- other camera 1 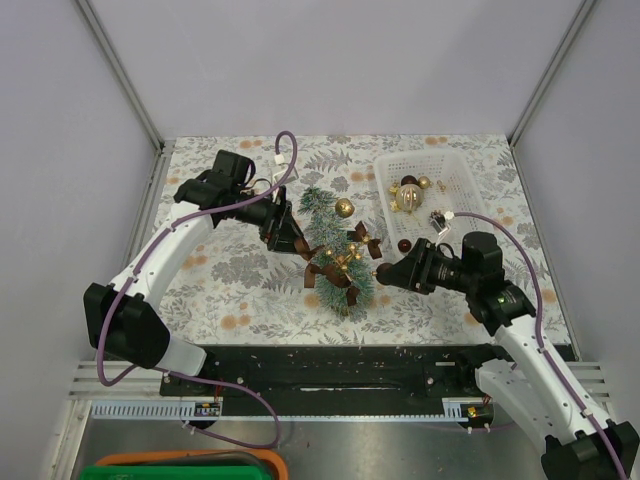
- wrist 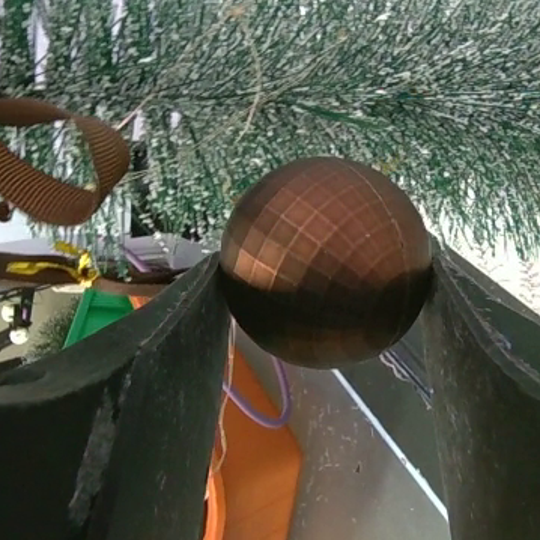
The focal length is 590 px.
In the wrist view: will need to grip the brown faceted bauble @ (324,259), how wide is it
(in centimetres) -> Approx. 4.6 centimeters
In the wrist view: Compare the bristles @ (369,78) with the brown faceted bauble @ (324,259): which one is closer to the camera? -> The brown faceted bauble
